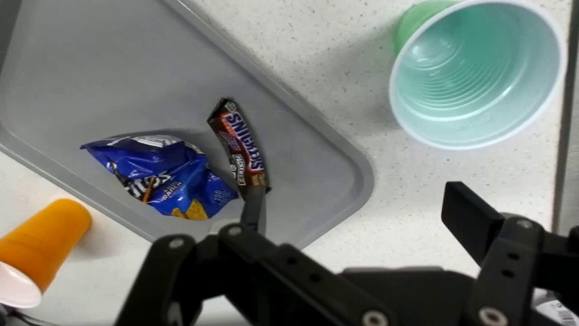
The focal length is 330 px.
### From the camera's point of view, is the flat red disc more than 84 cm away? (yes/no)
Flat red disc not found

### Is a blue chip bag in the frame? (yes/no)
Yes

